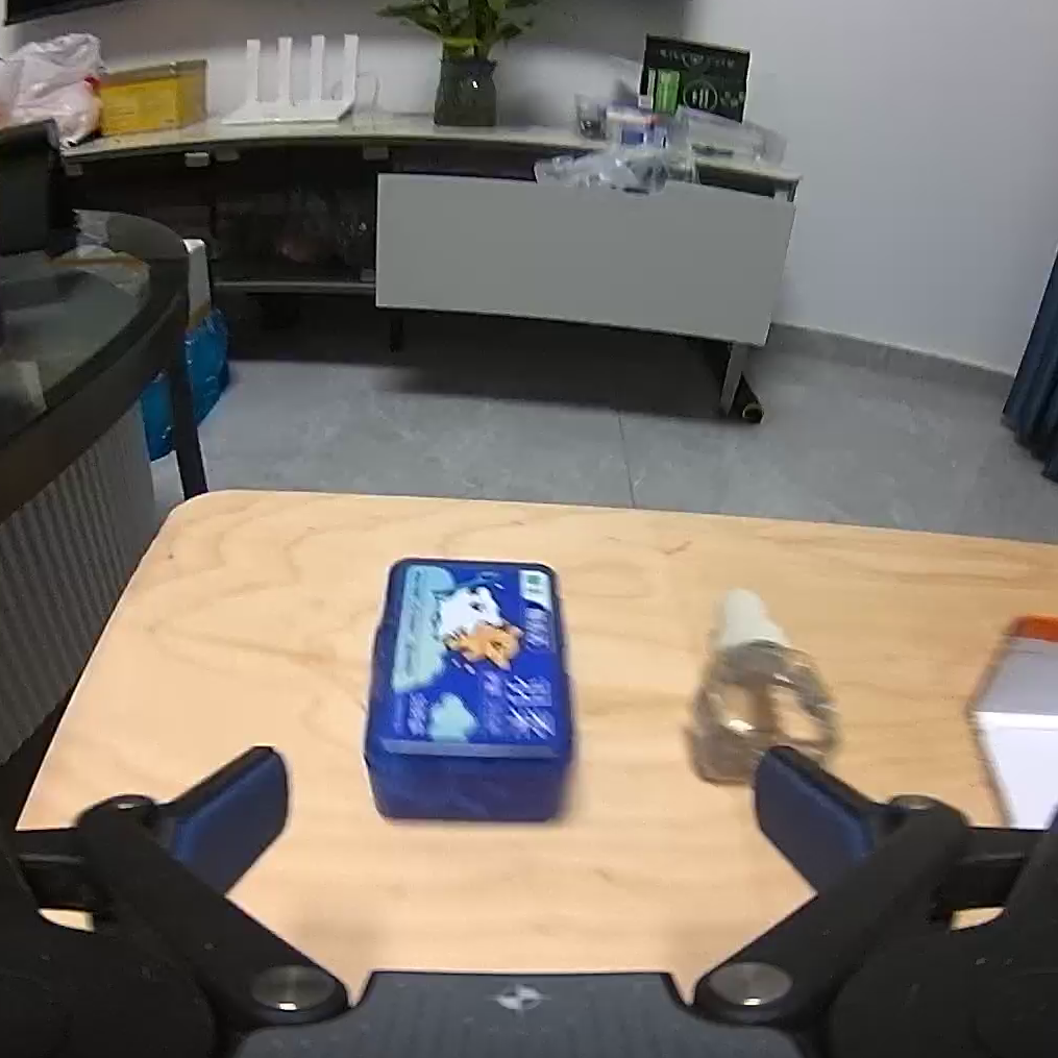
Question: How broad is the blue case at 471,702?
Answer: 2.3 in

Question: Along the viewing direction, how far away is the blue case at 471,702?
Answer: 8.7 in

